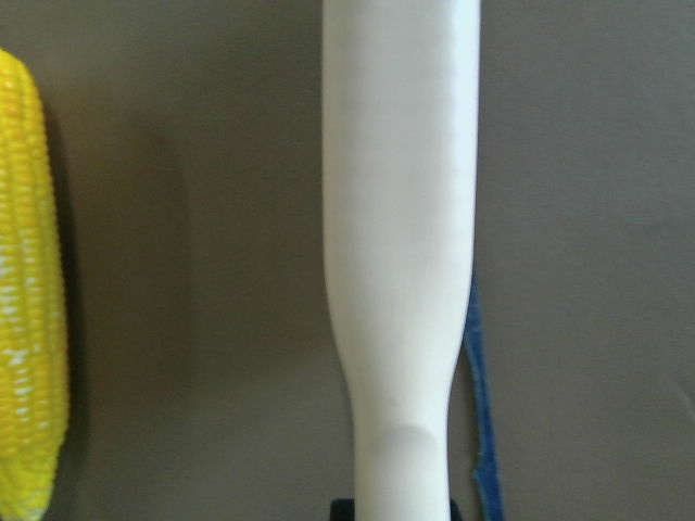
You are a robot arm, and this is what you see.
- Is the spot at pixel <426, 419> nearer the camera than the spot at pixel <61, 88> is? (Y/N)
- Y.
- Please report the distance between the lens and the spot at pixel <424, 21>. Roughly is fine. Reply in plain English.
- 4in.
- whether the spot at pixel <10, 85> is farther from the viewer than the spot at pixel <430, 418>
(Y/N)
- Y.
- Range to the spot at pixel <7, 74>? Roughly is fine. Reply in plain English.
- Somewhere near 7in.
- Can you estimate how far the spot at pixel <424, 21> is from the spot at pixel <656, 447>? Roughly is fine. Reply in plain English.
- That's roughly 7in.
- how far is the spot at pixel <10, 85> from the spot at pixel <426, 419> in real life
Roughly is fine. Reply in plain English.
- Roughly 8in.
